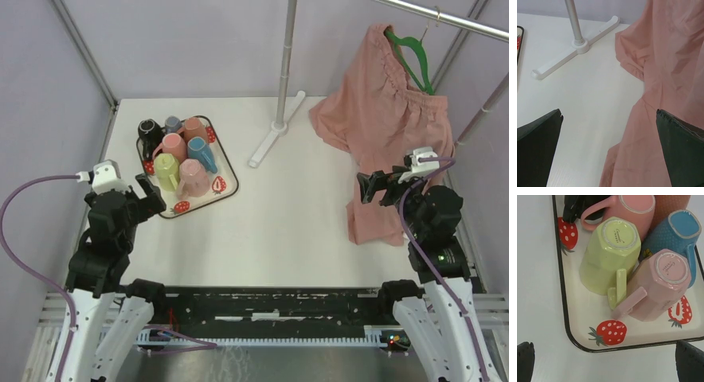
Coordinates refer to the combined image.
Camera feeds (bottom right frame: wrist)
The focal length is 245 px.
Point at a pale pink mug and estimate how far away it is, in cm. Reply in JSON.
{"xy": [660, 282], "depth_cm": 31.8}
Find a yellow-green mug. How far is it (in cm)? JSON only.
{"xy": [612, 254], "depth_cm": 31.8}
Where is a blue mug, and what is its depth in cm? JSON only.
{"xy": [672, 234], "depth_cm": 36.0}
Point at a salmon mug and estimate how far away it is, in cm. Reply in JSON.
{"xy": [629, 203], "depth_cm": 35.4}
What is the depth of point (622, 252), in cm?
31.8
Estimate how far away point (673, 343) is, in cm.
40.5
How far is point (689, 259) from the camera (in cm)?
37.7
